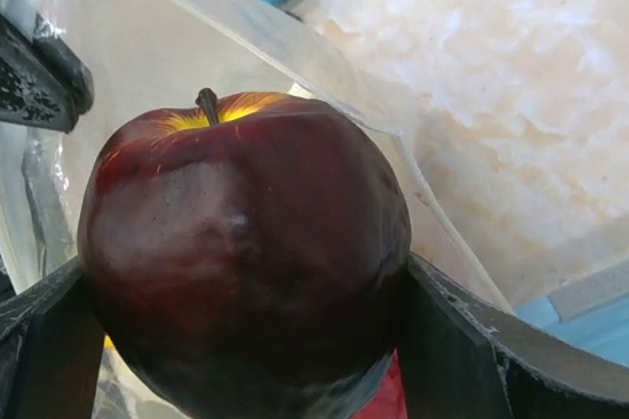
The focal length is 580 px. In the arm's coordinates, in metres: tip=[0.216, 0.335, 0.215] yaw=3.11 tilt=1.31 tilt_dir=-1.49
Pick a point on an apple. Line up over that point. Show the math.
Apple: at (242, 236)
Spot straight below the gripper: (253, 263)
Error right in the image ≈ 0.017 m
Error up in the image ≈ -0.009 m, ignoring height (the point only appears above the landing spot because of the viewpoint)
Image right, in the arm's axes = (cos(yaw), sin(yaw)) = (cos(3.11), sin(3.11)) = (-1.000, 0.032)
Image up, in the arm's axes = (-sin(yaw), cos(yaw)) = (-0.032, -1.000)
Move = error right × image right + error up × image up = 0.017 × (-1.000, 0.032) + (-0.009) × (-0.032, -1.000) = (-0.017, 0.010) m
Target = tip + move = (0.216, 0.335) + (-0.017, 0.010) = (0.199, 0.345) m
Distance to move = √((-0.017)² + 0.010²) = 0.01972 m
Already lined up (within 0.02 m)? 0.01972 < 0.02, so yes
